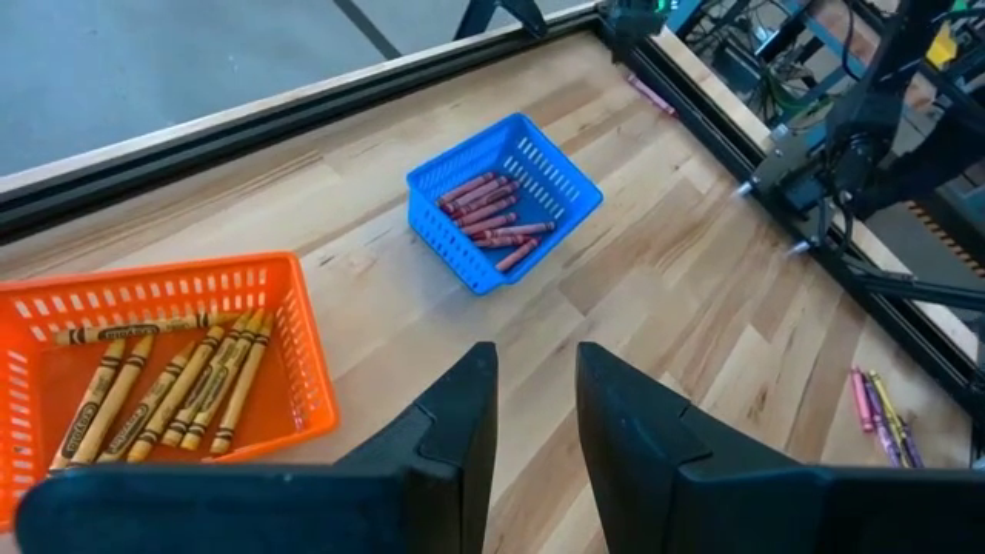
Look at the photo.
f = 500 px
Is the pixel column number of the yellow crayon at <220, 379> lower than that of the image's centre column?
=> yes
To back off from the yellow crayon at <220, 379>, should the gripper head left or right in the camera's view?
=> right
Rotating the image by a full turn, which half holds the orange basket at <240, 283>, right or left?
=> left
